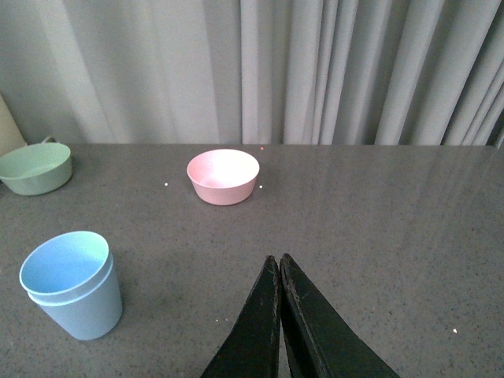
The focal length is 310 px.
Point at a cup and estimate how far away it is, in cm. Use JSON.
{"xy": [67, 276], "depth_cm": 33.4}
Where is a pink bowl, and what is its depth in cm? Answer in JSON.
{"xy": [223, 175], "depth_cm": 57.9}
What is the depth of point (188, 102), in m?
0.641
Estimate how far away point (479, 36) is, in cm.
52.9
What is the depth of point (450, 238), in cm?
45.8
